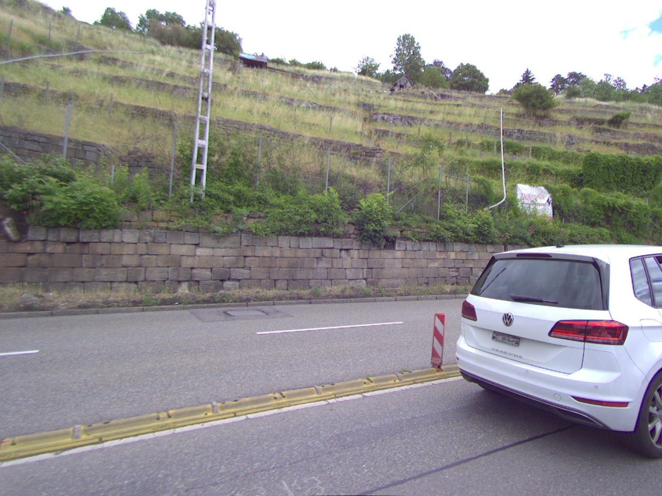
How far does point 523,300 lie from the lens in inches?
109

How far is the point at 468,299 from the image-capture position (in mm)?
2978

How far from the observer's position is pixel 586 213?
1861cm

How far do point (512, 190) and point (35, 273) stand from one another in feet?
58.4

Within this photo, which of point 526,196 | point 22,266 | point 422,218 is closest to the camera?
point 22,266

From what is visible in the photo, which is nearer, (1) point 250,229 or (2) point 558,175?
(1) point 250,229

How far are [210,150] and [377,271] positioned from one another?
5990 millimetres

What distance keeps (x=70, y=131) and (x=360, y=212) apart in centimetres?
865

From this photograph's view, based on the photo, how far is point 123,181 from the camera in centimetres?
1082

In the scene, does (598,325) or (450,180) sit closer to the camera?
(598,325)

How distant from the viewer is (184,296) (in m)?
9.69

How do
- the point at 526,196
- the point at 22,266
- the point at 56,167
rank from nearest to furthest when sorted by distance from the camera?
the point at 22,266
the point at 56,167
the point at 526,196

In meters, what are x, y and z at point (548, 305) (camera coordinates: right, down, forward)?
(1.43, 0.37, 2.59)

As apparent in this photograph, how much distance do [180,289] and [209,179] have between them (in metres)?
3.30

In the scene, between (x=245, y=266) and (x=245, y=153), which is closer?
(x=245, y=266)

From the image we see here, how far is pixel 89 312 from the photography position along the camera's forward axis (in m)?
8.57

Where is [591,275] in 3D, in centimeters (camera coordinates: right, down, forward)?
(186, 19, 278)

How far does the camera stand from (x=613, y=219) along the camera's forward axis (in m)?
18.0

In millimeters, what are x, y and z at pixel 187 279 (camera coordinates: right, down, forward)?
(-3529, 740, 10288)

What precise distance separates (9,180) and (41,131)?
8.69 feet

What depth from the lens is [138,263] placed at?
9780 millimetres

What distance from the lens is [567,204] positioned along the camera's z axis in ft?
58.9

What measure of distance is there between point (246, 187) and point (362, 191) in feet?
15.1
